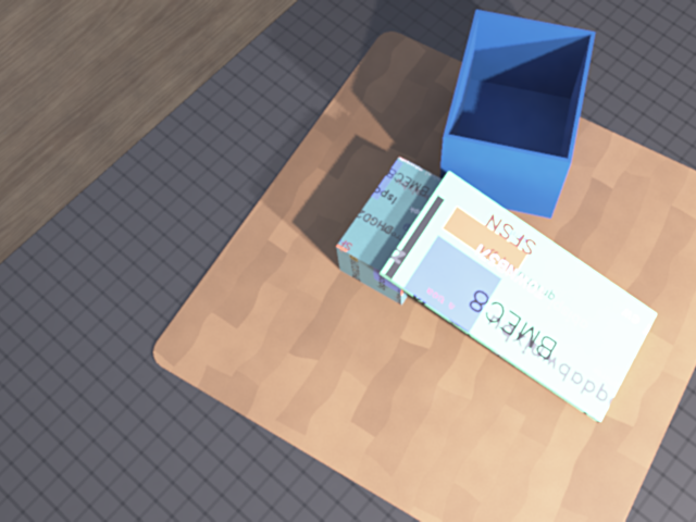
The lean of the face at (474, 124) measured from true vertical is 90 deg.
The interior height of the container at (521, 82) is 7.3 centimetres.
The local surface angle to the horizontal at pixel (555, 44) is 90 deg.
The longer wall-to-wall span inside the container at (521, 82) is 9.7 centimetres.
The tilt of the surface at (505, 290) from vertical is 75 deg.
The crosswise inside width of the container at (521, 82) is 7.5 centimetres.
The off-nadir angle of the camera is 24 deg.
